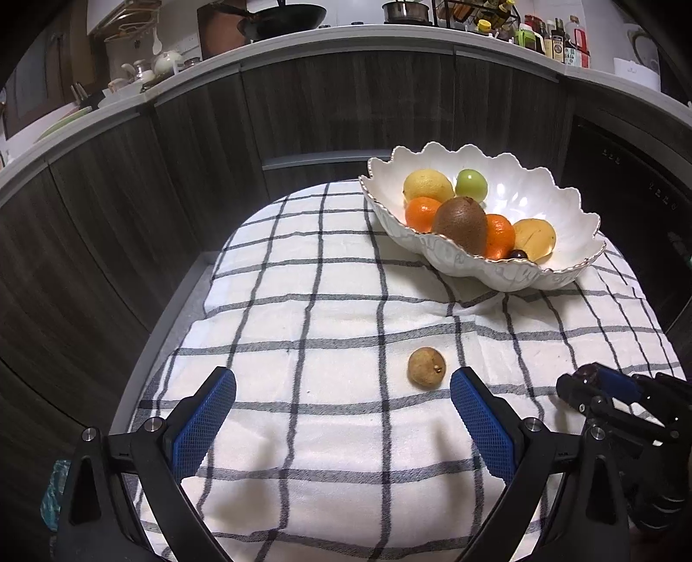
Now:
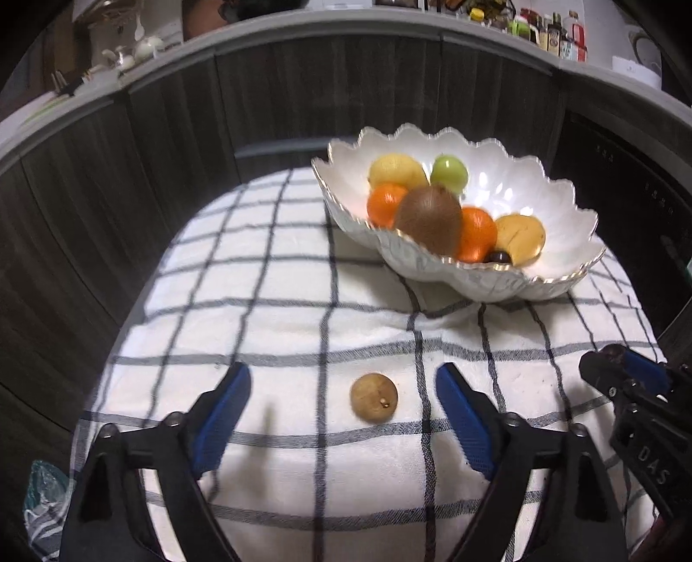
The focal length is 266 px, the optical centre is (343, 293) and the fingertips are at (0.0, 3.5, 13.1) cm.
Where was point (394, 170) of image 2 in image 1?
[426, 183]
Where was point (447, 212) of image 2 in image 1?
[476, 219]
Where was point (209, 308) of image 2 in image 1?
[271, 302]
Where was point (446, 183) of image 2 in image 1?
[470, 193]
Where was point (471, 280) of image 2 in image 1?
[496, 273]
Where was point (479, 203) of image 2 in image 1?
[498, 211]
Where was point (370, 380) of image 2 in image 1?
[424, 351]
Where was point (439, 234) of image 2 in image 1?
[471, 237]
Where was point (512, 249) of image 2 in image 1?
[528, 249]
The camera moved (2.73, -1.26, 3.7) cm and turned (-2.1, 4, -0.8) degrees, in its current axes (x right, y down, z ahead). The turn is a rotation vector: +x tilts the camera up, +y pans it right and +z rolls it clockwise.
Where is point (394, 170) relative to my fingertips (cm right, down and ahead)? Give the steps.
In image 1: (426, 183)
Lens distortion: too large to triangulate
Depth by eye ≈ 23.6 cm
Right of the camera ≈ 5.0 cm
Down from the camera ≈ -12.0 cm
Offset = (right, down, depth) - fingertips = (5.0, -12.0, 23.6) - (0.0, 3.5, 13.1) = (5.0, -15.5, 10.5) cm
Between the fingers? no
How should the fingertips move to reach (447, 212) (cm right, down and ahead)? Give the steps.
In image 1: (476, 219)
Lens distortion: too large to triangulate
Depth by eye ≈ 16.0 cm
Right of the camera ≈ 6.9 cm
Down from the camera ≈ -5.4 cm
Offset = (right, down, depth) - fingertips = (6.9, -5.4, 16.0) - (0.0, 3.5, 13.1) = (6.9, -8.9, 2.9) cm
Between the fingers? no
